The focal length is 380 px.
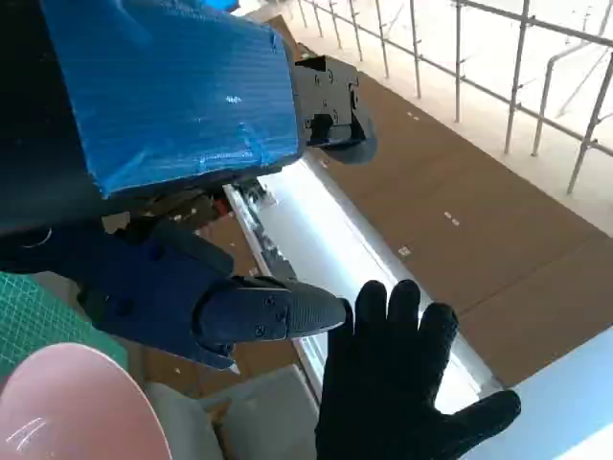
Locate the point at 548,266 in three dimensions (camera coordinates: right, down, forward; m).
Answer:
(1.064, 0.151, 1.630)

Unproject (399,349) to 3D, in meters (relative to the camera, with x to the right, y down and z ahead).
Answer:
(0.068, 0.084, 0.269)

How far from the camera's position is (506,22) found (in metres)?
2.44

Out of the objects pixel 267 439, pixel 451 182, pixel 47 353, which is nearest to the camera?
pixel 47 353

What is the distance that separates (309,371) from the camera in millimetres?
1657

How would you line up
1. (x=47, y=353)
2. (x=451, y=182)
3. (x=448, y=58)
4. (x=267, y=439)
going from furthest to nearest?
(x=448, y=58) → (x=451, y=182) → (x=267, y=439) → (x=47, y=353)

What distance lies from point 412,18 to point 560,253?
2.28 metres

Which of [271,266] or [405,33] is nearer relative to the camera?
[271,266]

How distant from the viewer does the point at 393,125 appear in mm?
2620

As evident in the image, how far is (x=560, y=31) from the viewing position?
2.17m

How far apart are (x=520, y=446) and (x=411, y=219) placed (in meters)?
1.39

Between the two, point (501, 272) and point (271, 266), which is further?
point (271, 266)

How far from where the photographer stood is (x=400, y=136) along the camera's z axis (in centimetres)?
251.9

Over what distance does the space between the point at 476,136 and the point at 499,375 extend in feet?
6.02

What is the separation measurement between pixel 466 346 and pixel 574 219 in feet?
2.64

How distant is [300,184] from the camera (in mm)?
2981

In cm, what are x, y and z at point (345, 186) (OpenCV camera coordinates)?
(25.6, -29.4, 240.8)

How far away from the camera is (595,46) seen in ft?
6.98

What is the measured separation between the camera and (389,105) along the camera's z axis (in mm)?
2781

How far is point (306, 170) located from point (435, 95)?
4.098ft

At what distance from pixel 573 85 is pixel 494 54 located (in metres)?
0.57

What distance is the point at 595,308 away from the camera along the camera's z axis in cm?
146.5

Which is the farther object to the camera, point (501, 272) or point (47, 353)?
point (501, 272)
